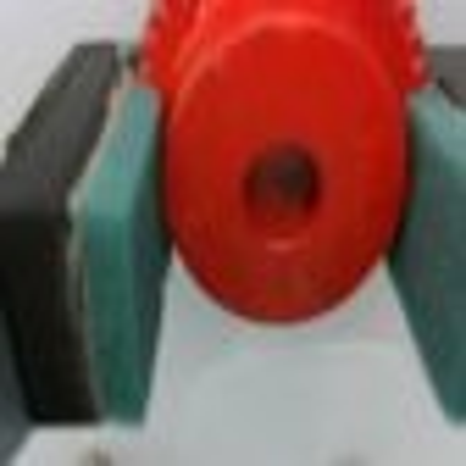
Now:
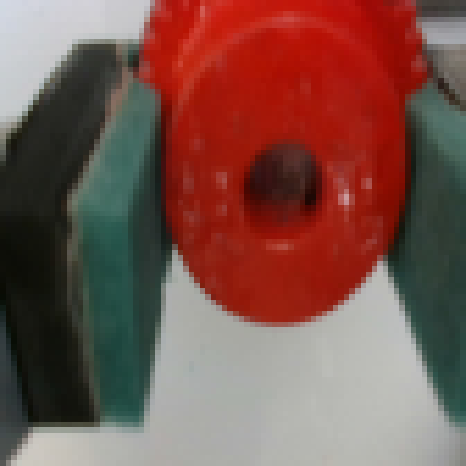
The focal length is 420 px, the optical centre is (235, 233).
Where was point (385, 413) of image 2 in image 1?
out of view
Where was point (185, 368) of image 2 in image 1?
out of view
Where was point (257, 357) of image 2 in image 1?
out of view
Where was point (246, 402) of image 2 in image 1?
out of view
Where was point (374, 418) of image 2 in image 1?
out of view
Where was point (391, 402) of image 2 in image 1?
out of view
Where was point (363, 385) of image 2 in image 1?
out of view
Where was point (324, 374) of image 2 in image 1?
out of view
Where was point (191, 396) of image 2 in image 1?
out of view
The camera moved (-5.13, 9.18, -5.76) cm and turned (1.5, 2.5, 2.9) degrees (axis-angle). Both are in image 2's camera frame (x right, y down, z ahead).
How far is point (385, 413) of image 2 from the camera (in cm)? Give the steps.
Same point in image 1: out of view, so can't triangulate
Depth ≈ 38.7 cm
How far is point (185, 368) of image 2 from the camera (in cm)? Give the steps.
Same point in image 1: out of view, so can't triangulate
Depth ≈ 34.8 cm
